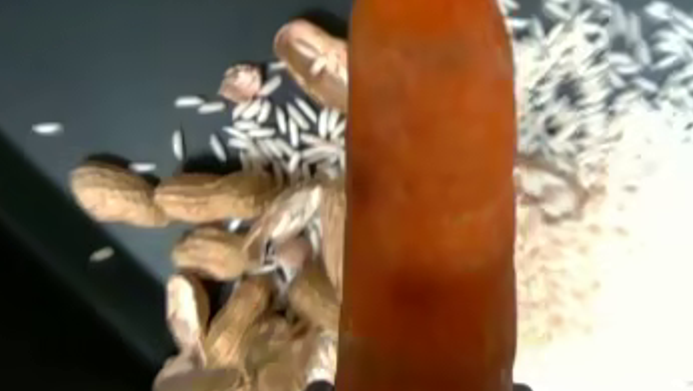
Query: For the surface at (x=203, y=305) and the surface at (x=561, y=19), how much farther from the camera is the first (millimeters)? Format: JSON
Result: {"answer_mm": 28}
Query: What's the camera's distance to the surface at (x=411, y=23) (millimeters)? Format: JSON
Result: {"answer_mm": 67}
Query: depth check: the surface at (x=321, y=67) beyond the surface at (x=375, y=43)? Format: JSON
Result: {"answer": true}
Query: Work out how far the black tray at pixel (x=15, y=5) is from the camera's viewpoint. (in millimeters) Format: JSON
Result: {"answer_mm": 158}
Query: Estimate how far from the lens the surface at (x=647, y=147) is. (in millimeters) Format: JSON
Result: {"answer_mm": 142}
